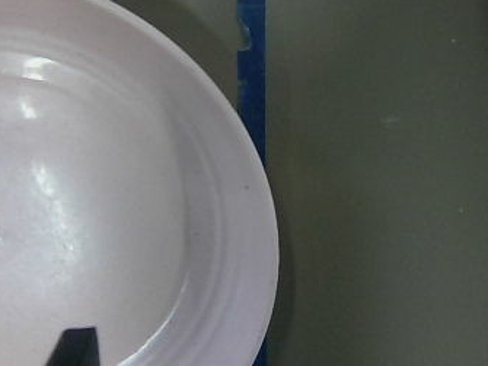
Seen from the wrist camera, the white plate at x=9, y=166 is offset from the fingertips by 9.7 cm left.
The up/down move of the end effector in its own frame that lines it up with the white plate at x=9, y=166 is 2.4 cm up.
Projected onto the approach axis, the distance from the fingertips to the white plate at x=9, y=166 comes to 8.5 cm.
